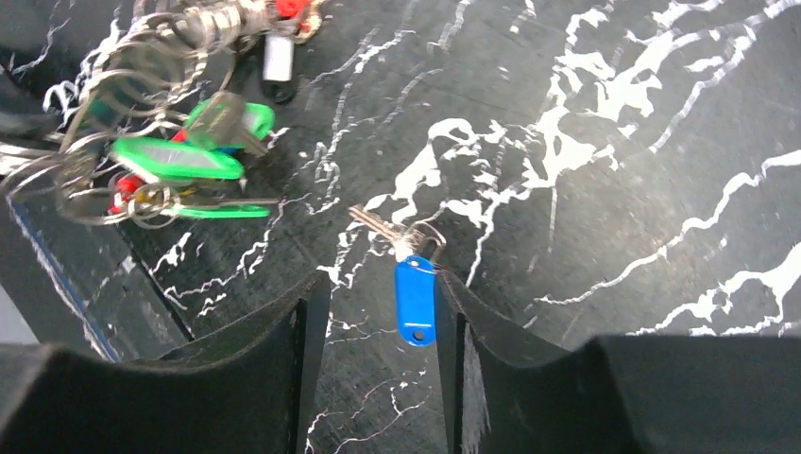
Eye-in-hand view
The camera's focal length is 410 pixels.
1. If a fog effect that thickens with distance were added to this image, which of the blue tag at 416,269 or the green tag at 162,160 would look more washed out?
the blue tag
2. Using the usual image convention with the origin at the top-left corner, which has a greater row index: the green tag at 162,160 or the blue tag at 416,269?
the blue tag
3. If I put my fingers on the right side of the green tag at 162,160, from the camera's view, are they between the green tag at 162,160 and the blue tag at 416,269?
yes
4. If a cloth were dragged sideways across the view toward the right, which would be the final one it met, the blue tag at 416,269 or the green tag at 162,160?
the blue tag
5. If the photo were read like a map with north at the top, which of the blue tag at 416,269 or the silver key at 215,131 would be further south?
the blue tag
